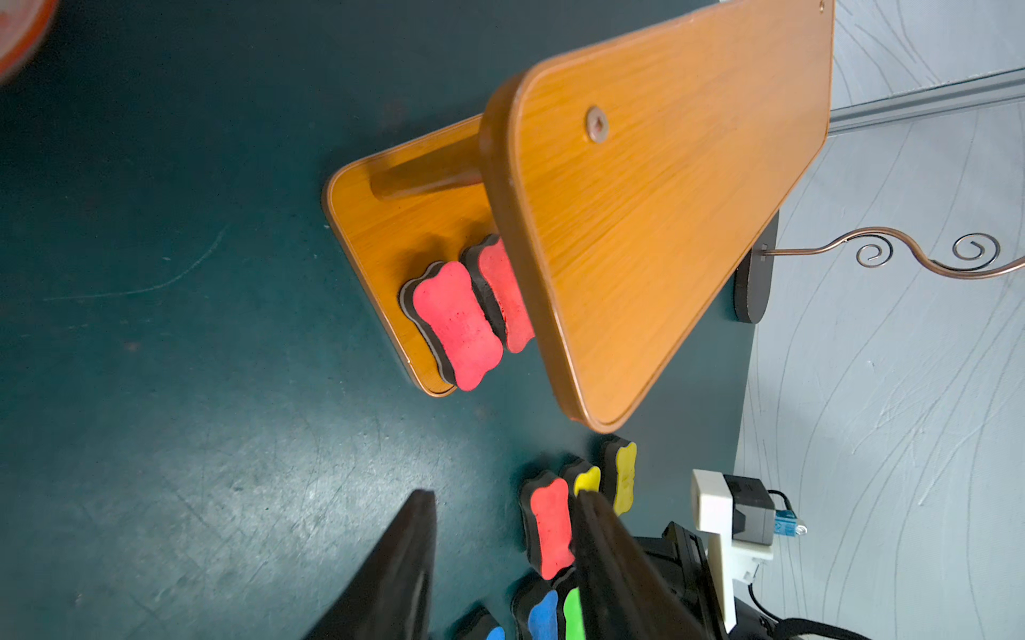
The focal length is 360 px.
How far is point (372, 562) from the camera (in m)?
0.070
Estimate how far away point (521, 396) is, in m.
0.283
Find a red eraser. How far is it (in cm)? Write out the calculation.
Position in the image: (439, 305)
Opposite edges: (425, 273), (484, 374)
Span in pixels = sqrt((484 - 425)**2 + (374 - 273)**2) = 117 px
Actual span ~ 6.6 cm
Depth = focal length * actual span / span in pixels = 360 * 6.6 / 117 = 20.3 cm
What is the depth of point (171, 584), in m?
0.156
